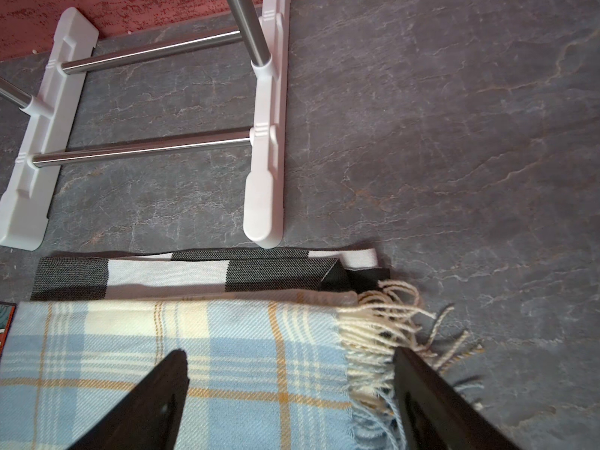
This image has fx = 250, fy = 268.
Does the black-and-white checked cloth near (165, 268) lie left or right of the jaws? Left
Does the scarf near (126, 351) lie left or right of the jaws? Left
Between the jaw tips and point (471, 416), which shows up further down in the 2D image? Point (471, 416)
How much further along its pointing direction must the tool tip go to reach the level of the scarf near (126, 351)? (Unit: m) 0.119 metres
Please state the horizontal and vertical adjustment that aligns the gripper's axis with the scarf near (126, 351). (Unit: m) Left 0.172 metres, down 0.148 metres
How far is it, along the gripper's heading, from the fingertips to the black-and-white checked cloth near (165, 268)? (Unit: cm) 18.7 centimetres
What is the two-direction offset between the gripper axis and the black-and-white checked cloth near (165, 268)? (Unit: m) Left 0.150 metres, down 0.098 metres
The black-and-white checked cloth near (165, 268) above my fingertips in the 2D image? Yes
